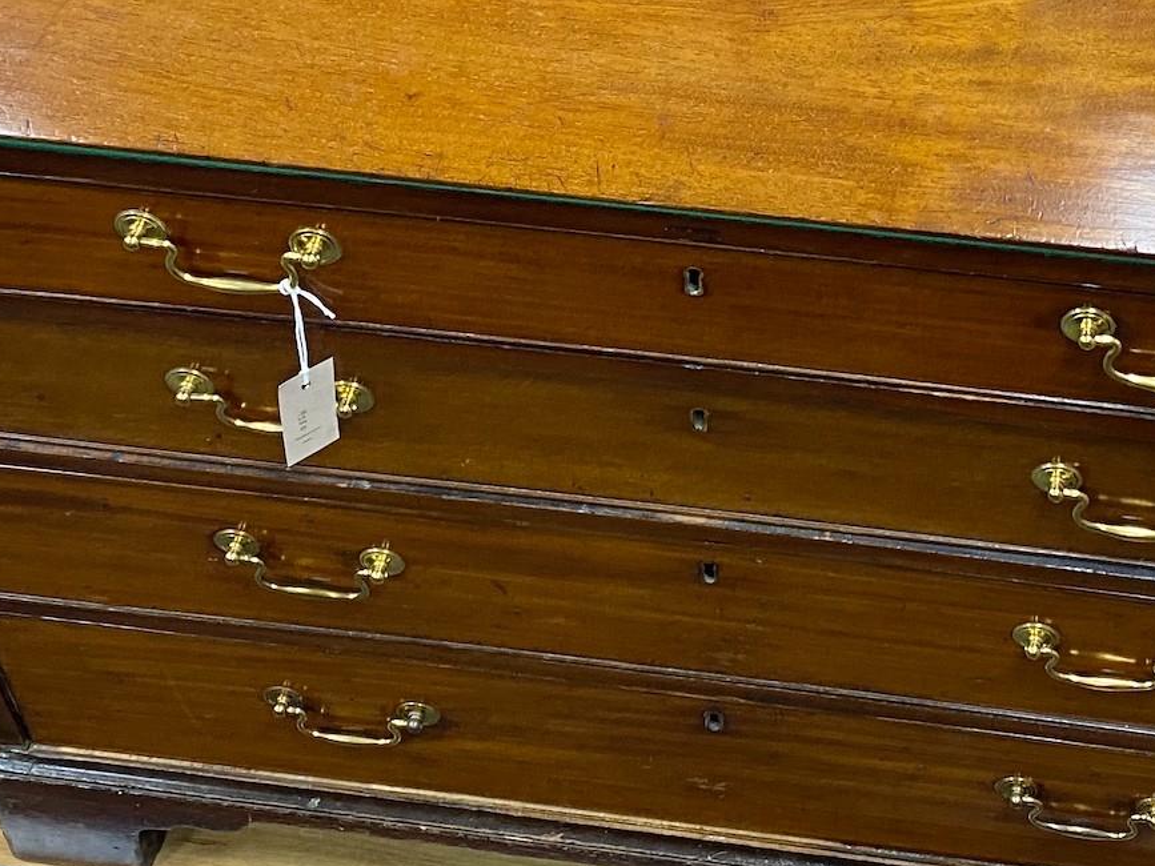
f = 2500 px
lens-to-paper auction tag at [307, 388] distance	4.4 feet
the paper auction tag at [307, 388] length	0.3 feet
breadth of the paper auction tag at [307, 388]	0.1 feet
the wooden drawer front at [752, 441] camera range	4.4 feet
